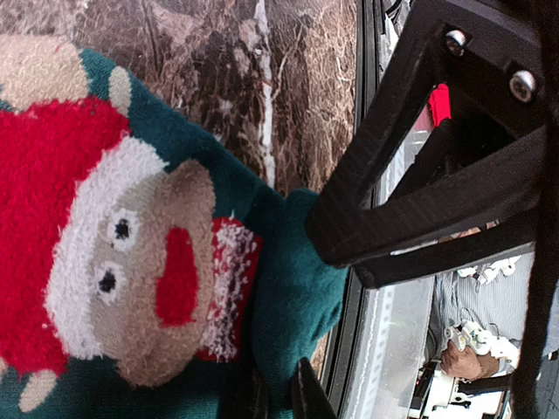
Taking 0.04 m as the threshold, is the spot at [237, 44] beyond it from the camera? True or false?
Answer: true
